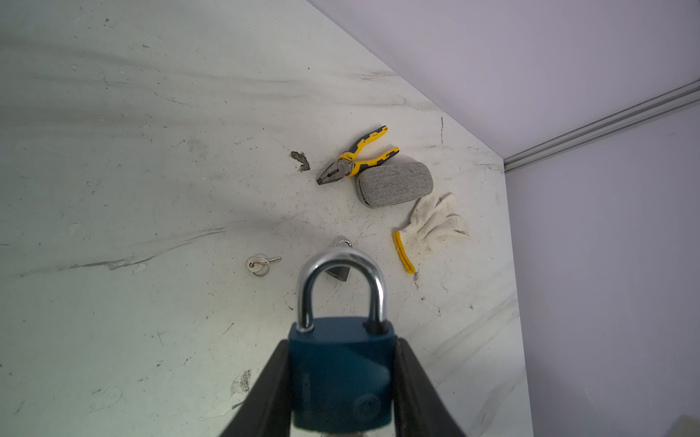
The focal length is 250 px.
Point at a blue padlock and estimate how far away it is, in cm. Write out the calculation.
Position in the image: (341, 349)
Opposite edges: (288, 340), (395, 340)
Apparent size = 395 - 288 = 107 px
Actual size ≈ 3.6 cm
Distance from the camera = focal length · actual size / apparent size = 250 · 3.6 / 107 = 8.4 cm
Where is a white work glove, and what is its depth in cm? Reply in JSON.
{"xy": [431, 226], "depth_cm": 44.0}
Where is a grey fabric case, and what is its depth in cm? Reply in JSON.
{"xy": [387, 185], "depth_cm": 36.8}
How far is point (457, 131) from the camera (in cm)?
59.4
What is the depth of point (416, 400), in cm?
6.5
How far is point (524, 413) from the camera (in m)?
0.490
